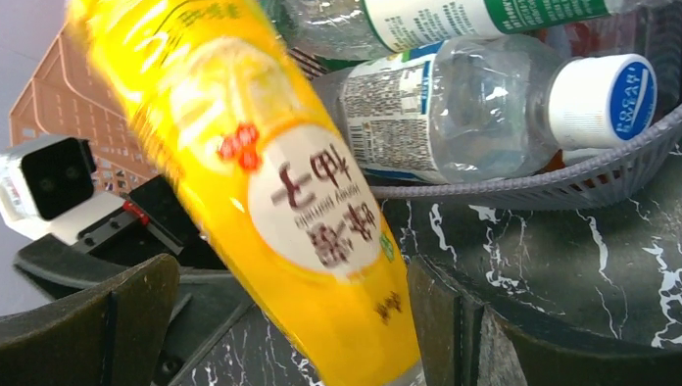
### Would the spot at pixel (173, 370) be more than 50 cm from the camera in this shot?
No.

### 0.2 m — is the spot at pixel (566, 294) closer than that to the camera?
No.

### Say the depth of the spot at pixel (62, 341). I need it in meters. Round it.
0.08 m.

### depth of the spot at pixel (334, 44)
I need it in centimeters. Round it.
22 cm.

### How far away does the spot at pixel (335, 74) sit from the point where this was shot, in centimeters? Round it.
23 cm.

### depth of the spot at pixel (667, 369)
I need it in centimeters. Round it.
5 cm.

